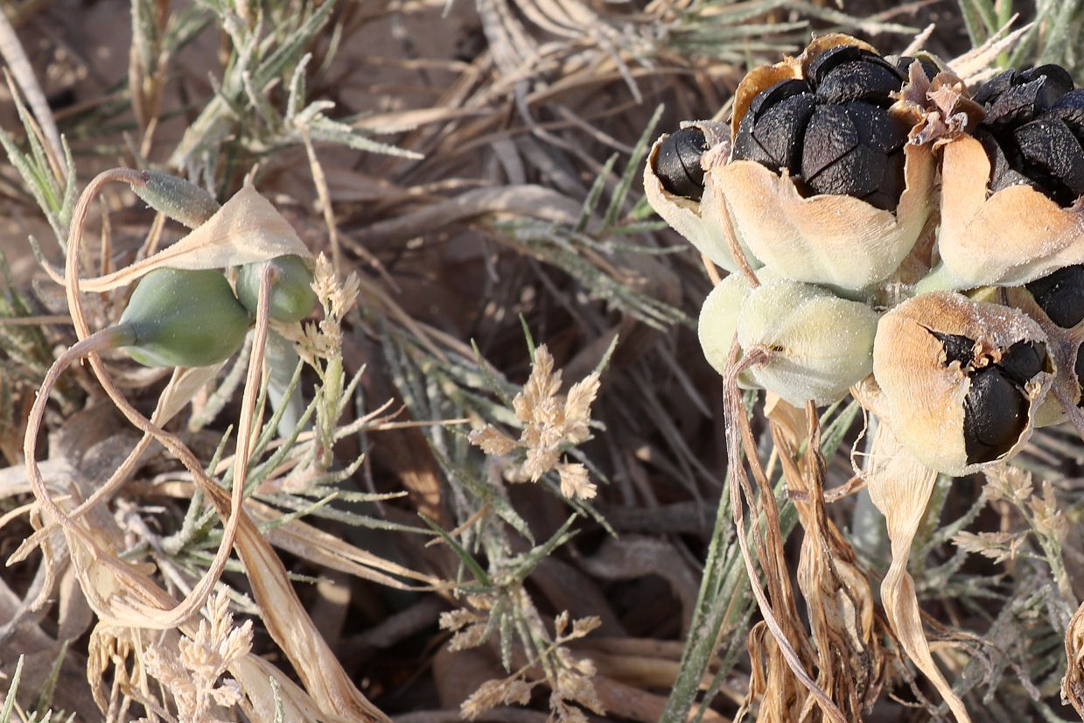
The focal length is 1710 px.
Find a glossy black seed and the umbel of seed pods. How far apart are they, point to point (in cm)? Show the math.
Glossy black seed: pixel (854, 155), depth ≈ 18.3 cm
Umbel of seed pods: pixel (905, 282), depth ≈ 19.9 cm
Offset in the image plane ≈ 1.5 cm
Depth offset = 19.9 - 18.3 = 1.6 cm
Straight-line distance = √(offset in the image plane² + depth offset²) = √(1.5² + 1.6²) = 2.2 cm
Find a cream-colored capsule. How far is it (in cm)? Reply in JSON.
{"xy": [961, 379], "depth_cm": 18.4}
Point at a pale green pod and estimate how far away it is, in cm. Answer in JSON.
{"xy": [807, 340], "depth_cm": 19.0}
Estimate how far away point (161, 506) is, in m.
0.282
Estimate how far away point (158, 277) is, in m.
0.215
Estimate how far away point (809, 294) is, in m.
0.194
